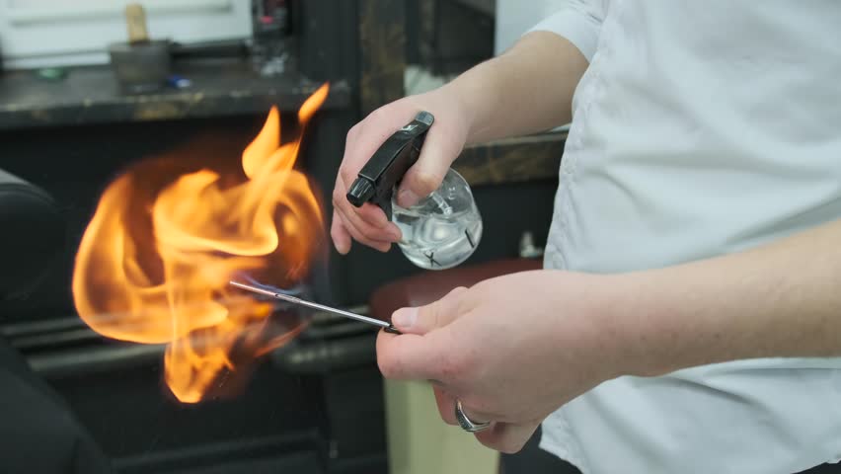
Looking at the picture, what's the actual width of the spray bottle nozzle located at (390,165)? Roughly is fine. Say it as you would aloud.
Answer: Two centimetres
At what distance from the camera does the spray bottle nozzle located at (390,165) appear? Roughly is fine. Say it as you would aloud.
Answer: Sixty-three centimetres
